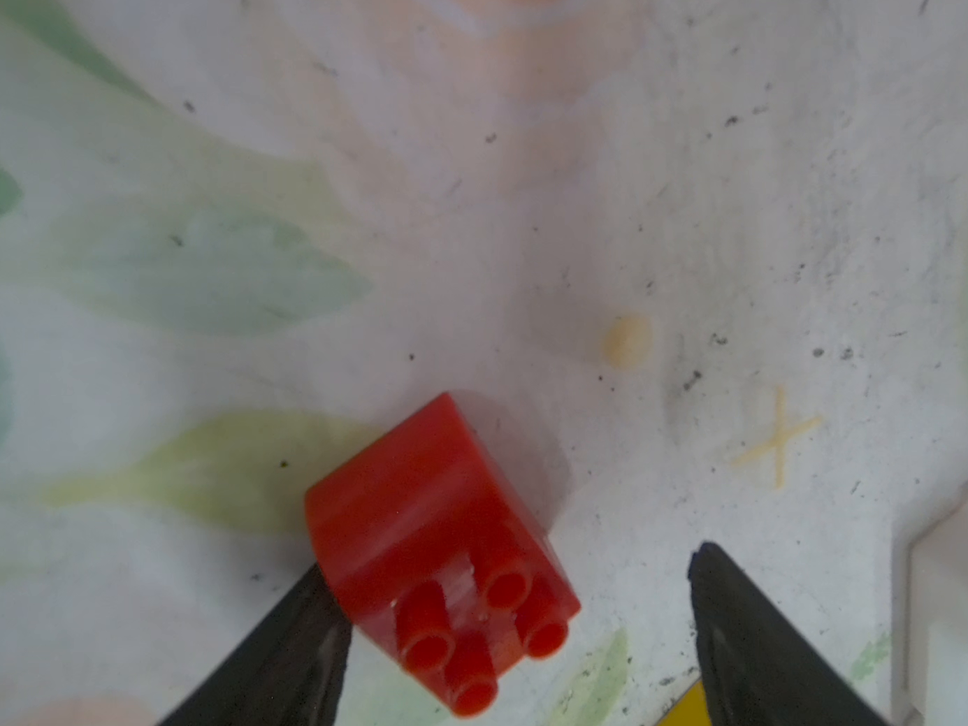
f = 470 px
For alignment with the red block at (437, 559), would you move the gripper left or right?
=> Left, that's it.
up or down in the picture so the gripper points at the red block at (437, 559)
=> Up, in the camera frame.
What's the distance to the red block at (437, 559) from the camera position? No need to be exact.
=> Somewhere near 3 inches.
